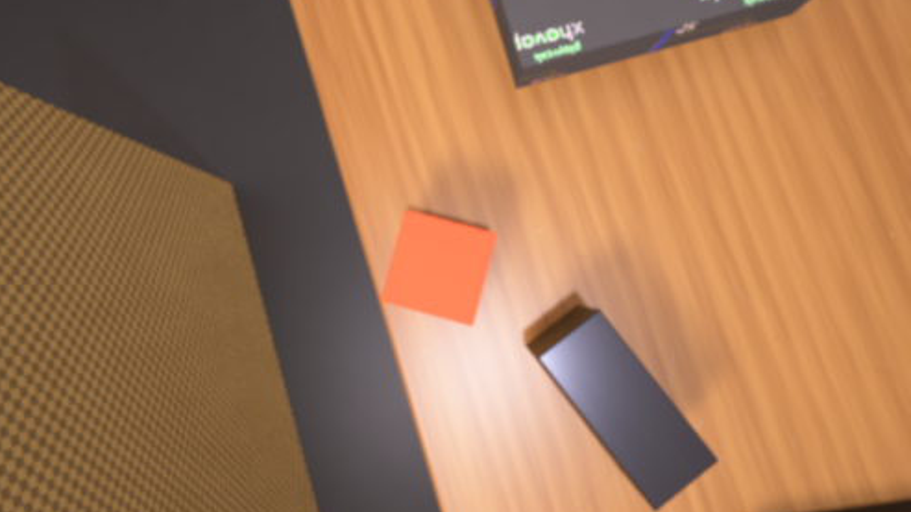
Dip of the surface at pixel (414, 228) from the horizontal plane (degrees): 0
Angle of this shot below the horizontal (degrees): 87
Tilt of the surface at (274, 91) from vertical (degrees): 90
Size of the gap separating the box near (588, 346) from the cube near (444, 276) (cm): 3.2
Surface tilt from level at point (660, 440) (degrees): 0
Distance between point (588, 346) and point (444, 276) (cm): 7.3
